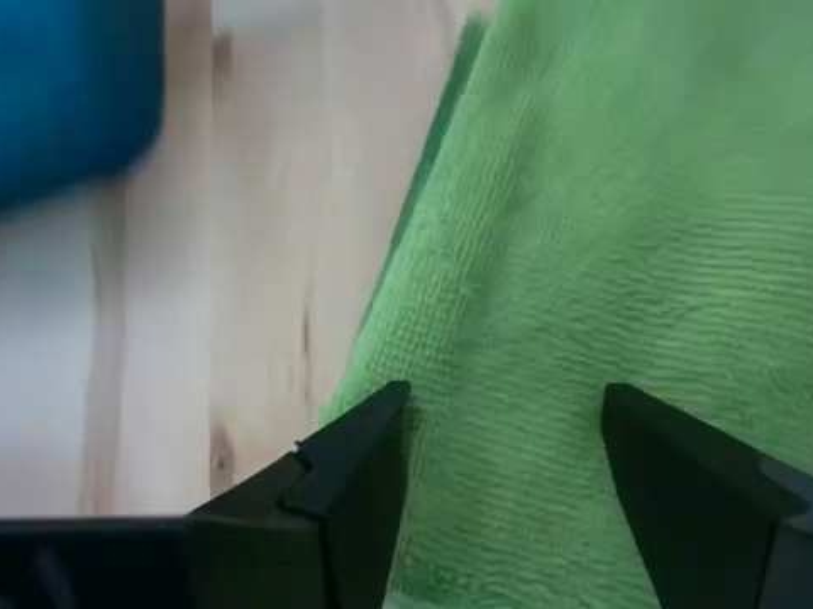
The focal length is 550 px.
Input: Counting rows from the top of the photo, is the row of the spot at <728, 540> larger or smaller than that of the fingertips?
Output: Larger.
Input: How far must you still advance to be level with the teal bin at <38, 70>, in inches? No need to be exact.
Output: Around 3 inches.
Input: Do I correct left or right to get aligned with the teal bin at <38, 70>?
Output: Left.
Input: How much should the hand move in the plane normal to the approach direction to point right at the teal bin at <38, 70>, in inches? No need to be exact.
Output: Left by 5 inches; up by 3 inches.
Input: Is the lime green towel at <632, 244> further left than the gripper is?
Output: No.
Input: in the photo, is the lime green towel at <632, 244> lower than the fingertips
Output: No.
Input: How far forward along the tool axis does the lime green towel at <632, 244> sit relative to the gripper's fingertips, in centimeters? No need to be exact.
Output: Around 2 centimeters.
